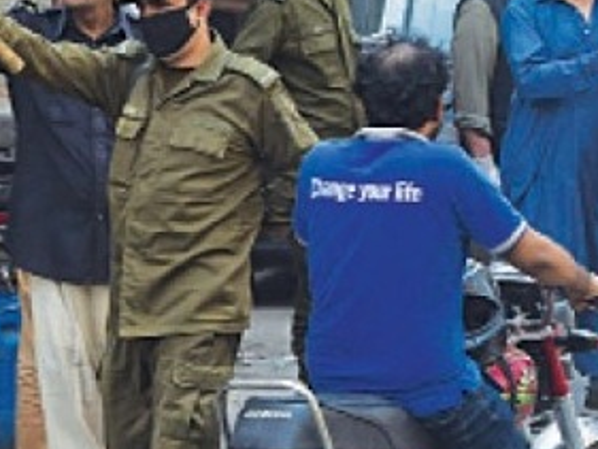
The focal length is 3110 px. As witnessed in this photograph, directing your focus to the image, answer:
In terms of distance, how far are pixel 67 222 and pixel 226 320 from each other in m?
1.32

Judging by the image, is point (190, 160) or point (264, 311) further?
point (264, 311)

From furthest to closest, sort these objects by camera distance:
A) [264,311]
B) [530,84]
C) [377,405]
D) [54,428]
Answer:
[264,311] → [530,84] → [54,428] → [377,405]

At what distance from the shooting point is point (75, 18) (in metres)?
8.45

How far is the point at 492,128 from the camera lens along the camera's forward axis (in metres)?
11.9

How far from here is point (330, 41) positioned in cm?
931

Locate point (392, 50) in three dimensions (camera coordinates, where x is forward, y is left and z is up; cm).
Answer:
(669, -20, 38)

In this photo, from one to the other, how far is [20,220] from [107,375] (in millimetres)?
1260

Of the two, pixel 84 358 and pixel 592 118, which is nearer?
pixel 84 358

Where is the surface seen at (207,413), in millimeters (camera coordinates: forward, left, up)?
(7122, 209, -433)

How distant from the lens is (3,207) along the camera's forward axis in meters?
10.5

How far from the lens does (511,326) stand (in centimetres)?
755

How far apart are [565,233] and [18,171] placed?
2.16 meters

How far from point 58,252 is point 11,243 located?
237 millimetres

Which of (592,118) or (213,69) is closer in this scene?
(213,69)

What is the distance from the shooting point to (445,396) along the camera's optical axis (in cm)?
655

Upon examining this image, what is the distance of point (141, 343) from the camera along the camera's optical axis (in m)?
7.25

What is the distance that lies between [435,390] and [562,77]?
3411 mm

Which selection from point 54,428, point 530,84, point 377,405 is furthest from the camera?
point 530,84

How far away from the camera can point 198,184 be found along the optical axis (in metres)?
7.15

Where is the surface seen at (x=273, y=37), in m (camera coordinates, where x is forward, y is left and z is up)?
(9.24, 0.08, 0.56)

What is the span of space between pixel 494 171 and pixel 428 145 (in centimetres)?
507

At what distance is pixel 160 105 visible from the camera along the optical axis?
7.21 m
